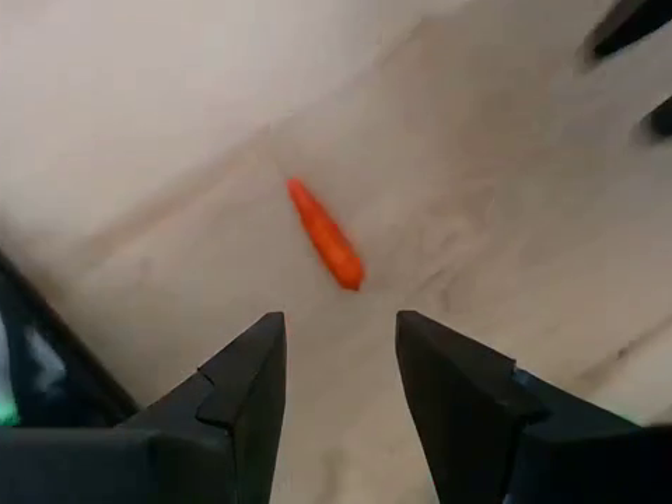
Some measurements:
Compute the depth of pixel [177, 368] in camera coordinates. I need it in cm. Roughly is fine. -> Looks like 21 cm.
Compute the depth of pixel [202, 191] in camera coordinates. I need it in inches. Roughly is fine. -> About 8 in.
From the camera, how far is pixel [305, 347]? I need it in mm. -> The camera is 221 mm from pixel [305, 347].
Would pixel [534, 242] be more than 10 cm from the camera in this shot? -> yep
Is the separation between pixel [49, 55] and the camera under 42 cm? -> yep
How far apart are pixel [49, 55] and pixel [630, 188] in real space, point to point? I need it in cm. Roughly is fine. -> I'd say 28 cm.
